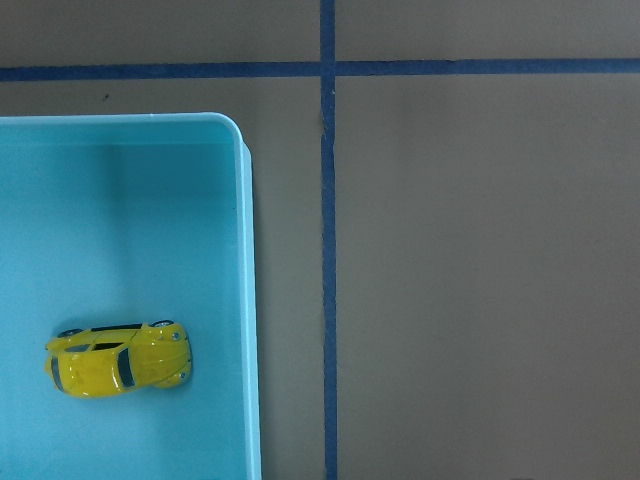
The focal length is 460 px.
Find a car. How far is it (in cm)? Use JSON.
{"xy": [118, 359], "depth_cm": 32.3}
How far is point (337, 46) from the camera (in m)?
0.33
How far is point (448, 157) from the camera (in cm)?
34.3
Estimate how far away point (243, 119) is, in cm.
33.7
